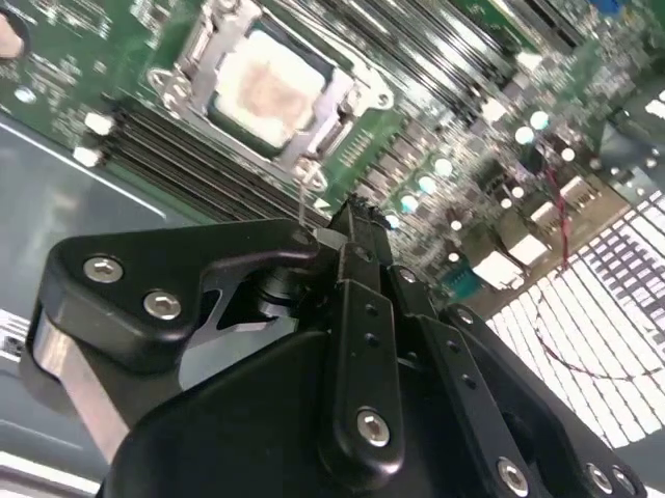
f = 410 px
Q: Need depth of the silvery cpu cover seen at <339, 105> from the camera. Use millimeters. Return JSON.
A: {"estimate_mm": 196}
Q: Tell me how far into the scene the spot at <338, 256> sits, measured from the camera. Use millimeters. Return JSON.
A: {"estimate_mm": 119}
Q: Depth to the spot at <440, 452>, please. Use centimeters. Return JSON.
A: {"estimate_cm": 7.1}
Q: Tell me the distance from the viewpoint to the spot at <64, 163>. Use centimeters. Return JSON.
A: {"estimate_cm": 21.5}
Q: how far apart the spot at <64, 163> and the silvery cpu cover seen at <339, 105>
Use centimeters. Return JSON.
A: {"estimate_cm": 14.7}
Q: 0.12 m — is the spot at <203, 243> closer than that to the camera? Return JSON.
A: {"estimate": true}
